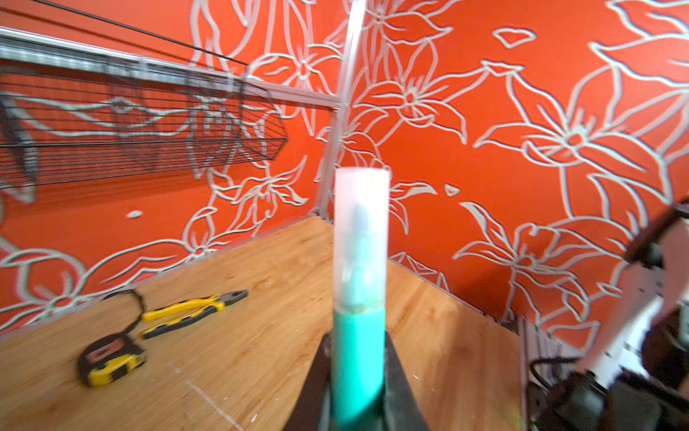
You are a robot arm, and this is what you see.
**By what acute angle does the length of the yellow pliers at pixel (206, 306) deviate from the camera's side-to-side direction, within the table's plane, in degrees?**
14 degrees

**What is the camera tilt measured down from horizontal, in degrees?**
26 degrees

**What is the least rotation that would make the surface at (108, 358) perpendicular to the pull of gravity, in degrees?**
14 degrees

